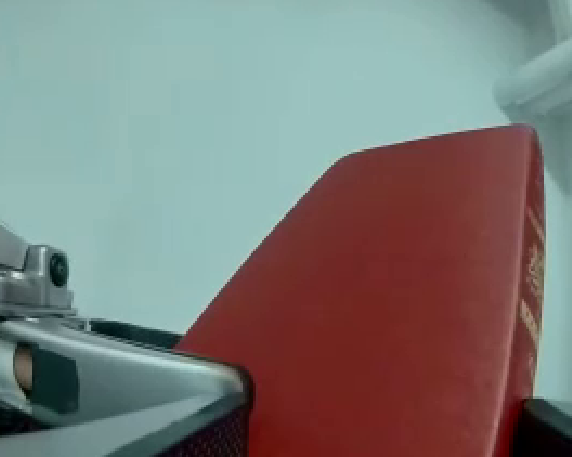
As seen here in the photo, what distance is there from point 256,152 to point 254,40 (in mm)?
413

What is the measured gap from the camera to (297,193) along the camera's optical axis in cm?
107.5

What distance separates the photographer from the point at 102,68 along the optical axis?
1019mm

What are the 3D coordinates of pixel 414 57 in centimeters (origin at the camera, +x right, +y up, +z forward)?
(48.9, 71.5, 119.4)

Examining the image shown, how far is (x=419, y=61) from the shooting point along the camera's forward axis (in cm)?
119.5

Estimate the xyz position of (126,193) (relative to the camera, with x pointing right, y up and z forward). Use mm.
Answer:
(-478, 103, 1001)

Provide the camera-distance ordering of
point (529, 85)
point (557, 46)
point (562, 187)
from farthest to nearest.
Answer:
point (562, 187) → point (529, 85) → point (557, 46)

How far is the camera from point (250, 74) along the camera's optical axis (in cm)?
108.8

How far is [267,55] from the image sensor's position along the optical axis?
3.616ft

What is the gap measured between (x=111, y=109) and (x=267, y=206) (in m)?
0.581

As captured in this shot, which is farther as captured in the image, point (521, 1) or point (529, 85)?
point (521, 1)

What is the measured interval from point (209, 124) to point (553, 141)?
62.65 inches

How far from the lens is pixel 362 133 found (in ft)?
3.697

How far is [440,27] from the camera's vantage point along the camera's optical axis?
4.035 ft

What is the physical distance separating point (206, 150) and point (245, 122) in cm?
15.2

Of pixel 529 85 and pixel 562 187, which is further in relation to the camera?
pixel 562 187

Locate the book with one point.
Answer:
(399, 371)

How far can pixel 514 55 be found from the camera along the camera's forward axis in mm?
1291
